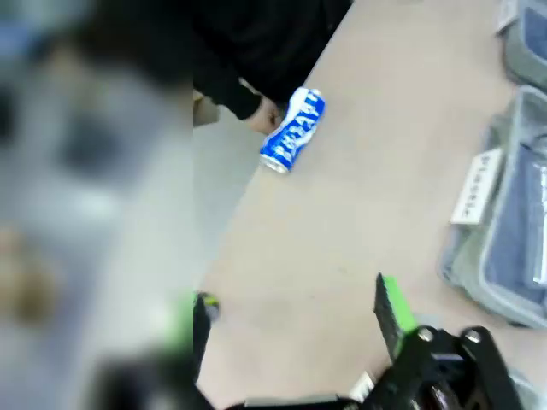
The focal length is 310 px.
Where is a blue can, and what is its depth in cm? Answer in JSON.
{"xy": [292, 131], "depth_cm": 44.9}
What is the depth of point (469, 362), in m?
0.079
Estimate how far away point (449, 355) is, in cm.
8.4
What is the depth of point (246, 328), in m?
0.450
